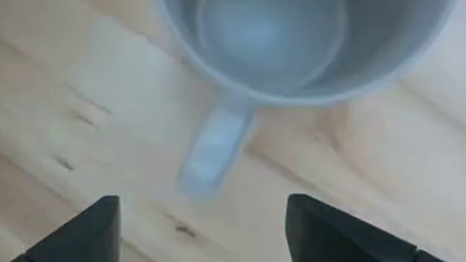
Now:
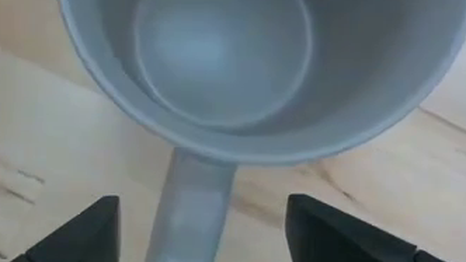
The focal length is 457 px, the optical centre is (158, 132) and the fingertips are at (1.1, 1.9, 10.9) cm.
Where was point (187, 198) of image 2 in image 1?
[213, 123]
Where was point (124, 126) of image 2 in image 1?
[180, 80]
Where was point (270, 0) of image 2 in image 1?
out of view
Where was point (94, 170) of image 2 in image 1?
[151, 110]
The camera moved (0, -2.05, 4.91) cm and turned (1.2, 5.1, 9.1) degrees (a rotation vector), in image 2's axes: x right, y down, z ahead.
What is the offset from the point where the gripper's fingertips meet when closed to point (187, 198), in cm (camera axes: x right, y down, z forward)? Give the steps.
Match in image 1: (213, 123)
Lens distortion: small
With the camera's turn undone = (213, 123) rotated by (-1.2, -5.1, -9.1) degrees = (171, 127)
Disparity in y = 127 - 198 = -71 px
Pixels from centre = 127 - 132 = -5 px
Depth = (focal length * move down - pixels from centre * move ahead) / disparity = (457 * (-2.05) - (-5) * 4.91) / (-71) = (-936.85 - (-24.55)) / (-71) = -912.3 / (-71) = 12.8 cm
Right of the camera = (x - centre x) * depth / focal length = (187 - 158) * 12.8 / 457 = 0.8 cm
Down from the camera = (y - centre y) * depth / focal length = (198 - 132) * 12.8 / 457 = 1.8 cm
From the fingertips = (right, down, depth) - fingertips = (0.8, 1.8, 12.8) - (1.1, 1.9, 10.9) = (-0.3, -0.1, 1.9) cm
Is that point where the fingertips would close? no
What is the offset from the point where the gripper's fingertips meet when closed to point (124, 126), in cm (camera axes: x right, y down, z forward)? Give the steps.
Match in image 1: (180, 80)
Lens distortion: small
With the camera's turn undone = (180, 80) rotated by (-1.2, -5.1, -9.1) degrees = (132, 90)
Disparity in y = 90 - 126 = -36 px
Pixels from centre = 90 - 132 = -42 px
Depth = (focal length * move down - pixels from centre * move ahead) / disparity = (457 * (-2.05) - (-42) * 4.91) / (-36) = (-936.85 - (-206.22)) / (-36) = -730.63 / (-36) = 20.3 cm
Right of the camera = (x - centre x) * depth / focal length = (124 - 158) * 20.3 / 457 = -1.5 cm
Down from the camera = (y - centre y) * depth / focal length = (126 - 132) * 20.3 / 457 = -0.3 cm
From the fingertips = (right, down, depth) - fingertips = (-1.5, -0.3, 20.3) - (1.1, 1.9, 10.9) = (-2.6, -2.2, 9.4) cm
Is that point where the fingertips would close? no
